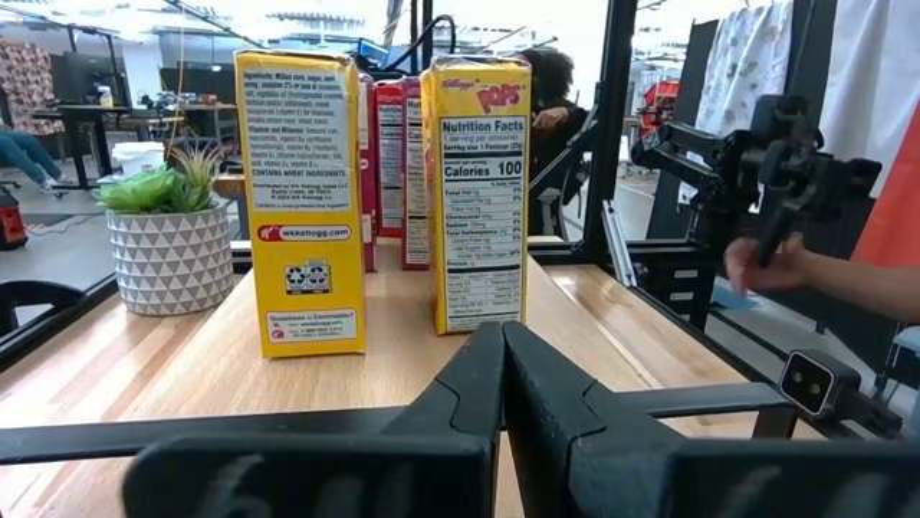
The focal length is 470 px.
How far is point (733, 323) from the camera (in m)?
2.776
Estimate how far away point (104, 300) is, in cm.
60.4
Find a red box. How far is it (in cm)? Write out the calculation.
Location: (388, 88)
Edges: (388, 82), (393, 236)
Size in the image = √((393 - 388)² + (236 - 82)²) = 154 px
True size ≈ 12.1 cm
Depth = focal length · true size / size in the image = 470 · 12.1 / 154 = 36.9 cm
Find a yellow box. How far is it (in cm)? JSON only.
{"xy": [295, 85], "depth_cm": 16.7}
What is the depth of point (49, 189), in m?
4.844
